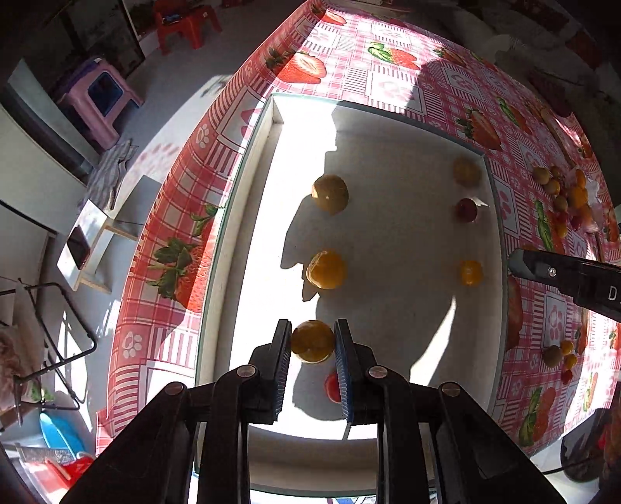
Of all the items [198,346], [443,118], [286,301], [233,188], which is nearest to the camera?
[198,346]

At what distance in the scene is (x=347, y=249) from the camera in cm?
17.0

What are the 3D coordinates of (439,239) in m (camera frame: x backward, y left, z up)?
(-0.179, -0.105, 0.021)

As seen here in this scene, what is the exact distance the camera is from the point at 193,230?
0.15m

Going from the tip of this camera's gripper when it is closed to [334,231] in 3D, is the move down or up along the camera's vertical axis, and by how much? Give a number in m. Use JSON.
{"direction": "up", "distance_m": 0.058}

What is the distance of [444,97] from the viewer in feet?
0.77

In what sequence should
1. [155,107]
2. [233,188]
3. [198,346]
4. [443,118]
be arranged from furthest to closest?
[155,107]
[443,118]
[233,188]
[198,346]

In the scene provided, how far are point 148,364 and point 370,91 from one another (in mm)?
338

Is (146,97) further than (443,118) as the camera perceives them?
Yes

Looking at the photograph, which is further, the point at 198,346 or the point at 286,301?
the point at 286,301

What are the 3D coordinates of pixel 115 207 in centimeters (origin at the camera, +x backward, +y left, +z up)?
(-74.5, 84.1, 24.1)

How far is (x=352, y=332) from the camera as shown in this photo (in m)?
0.16

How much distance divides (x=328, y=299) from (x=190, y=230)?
10.8 cm

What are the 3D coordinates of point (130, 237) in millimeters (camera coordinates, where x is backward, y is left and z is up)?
(-707, 684, 101)

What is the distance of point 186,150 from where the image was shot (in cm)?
13.0

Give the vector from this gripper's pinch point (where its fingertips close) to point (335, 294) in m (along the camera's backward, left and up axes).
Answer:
(-0.032, -0.016, 0.015)

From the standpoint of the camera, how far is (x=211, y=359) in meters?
0.14

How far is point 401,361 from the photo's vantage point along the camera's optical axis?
0.15 metres

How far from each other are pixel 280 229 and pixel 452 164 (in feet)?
0.59

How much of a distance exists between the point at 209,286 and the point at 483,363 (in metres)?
0.21

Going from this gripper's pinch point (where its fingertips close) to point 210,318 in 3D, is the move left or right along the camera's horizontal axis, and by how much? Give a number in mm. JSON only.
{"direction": "left", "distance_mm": 61}

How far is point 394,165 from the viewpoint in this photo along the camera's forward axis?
0.626 ft

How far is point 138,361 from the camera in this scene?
117 mm

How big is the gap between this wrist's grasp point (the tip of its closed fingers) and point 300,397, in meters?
0.06

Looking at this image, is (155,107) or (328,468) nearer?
(328,468)

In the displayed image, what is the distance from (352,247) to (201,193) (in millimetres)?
118

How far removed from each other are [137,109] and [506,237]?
164.3cm
